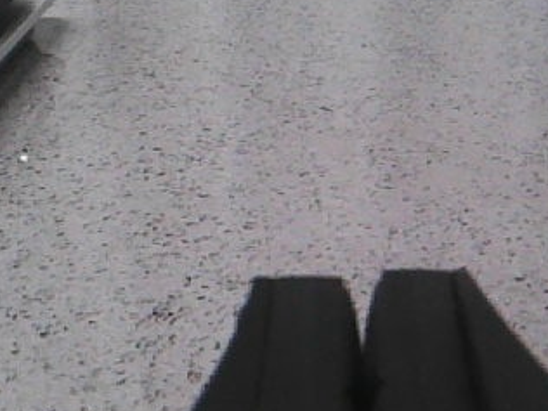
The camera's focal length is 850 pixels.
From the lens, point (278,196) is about 302 mm away.
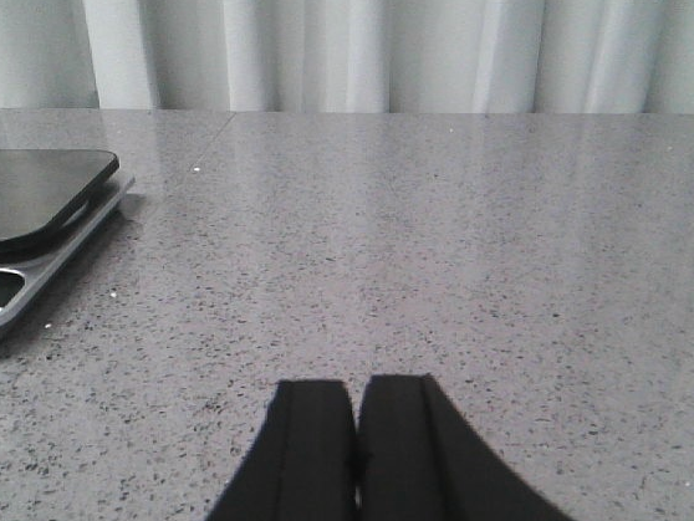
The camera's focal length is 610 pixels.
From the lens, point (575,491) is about 210 mm away.
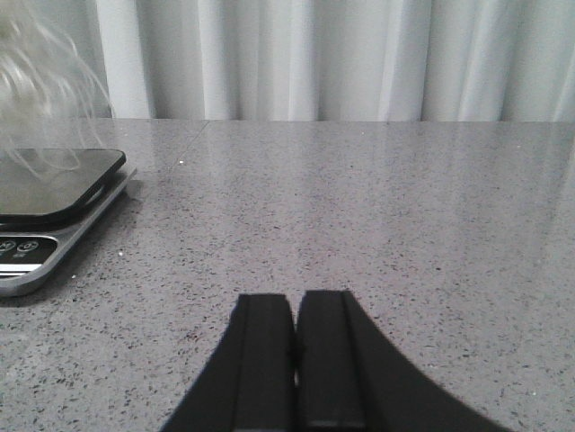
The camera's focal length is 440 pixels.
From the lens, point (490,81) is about 670 mm away.
